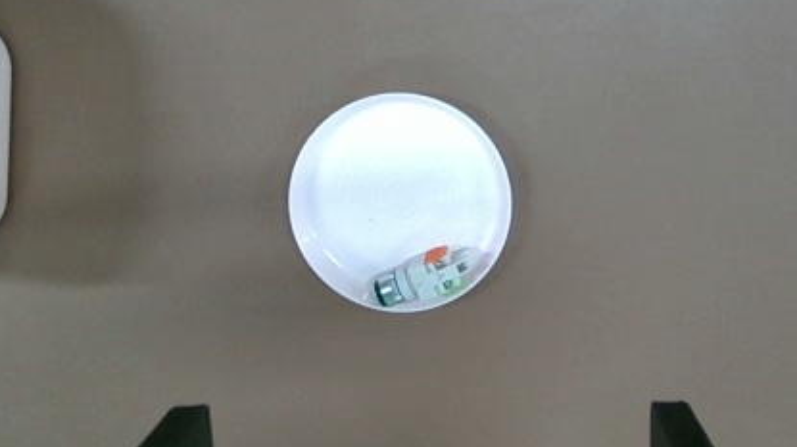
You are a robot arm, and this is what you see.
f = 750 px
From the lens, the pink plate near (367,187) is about 628 mm away.
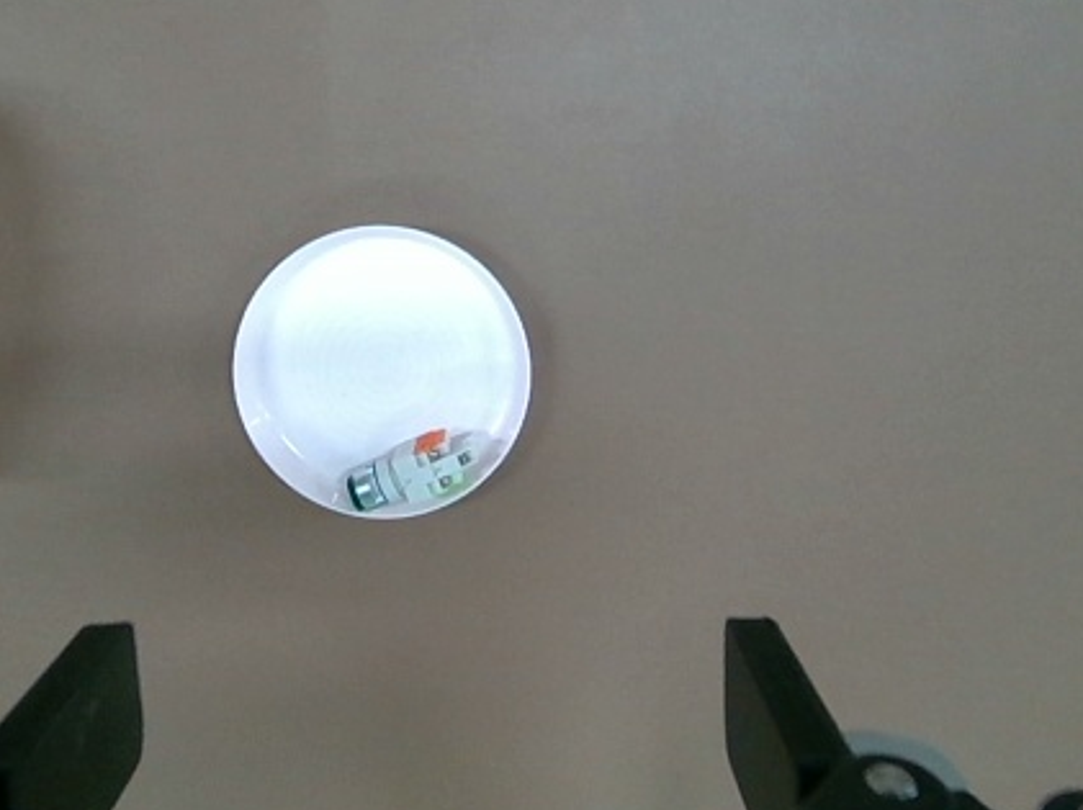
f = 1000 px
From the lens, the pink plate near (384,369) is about 630 mm away.
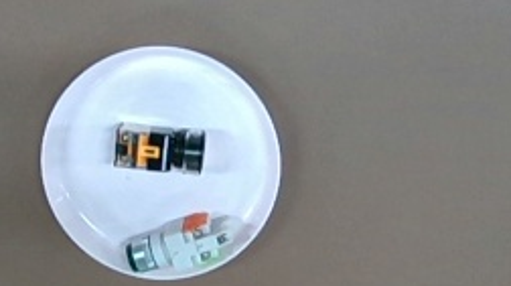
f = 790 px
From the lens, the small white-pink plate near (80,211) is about 625 mm away.
